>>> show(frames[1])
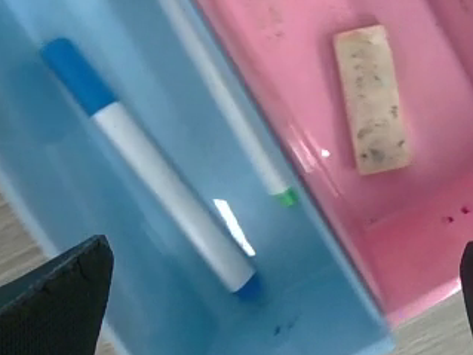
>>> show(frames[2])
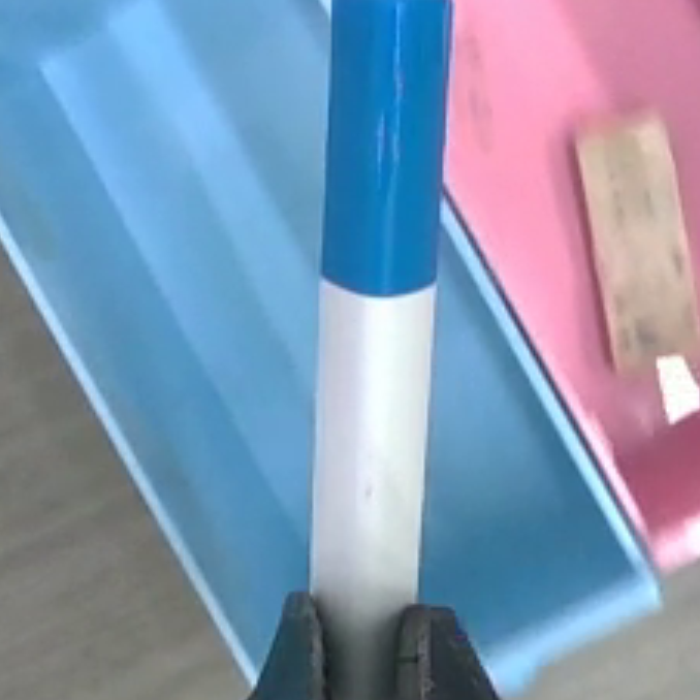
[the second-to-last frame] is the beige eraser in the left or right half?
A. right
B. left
A. right
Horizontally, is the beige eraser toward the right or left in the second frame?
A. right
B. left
A. right
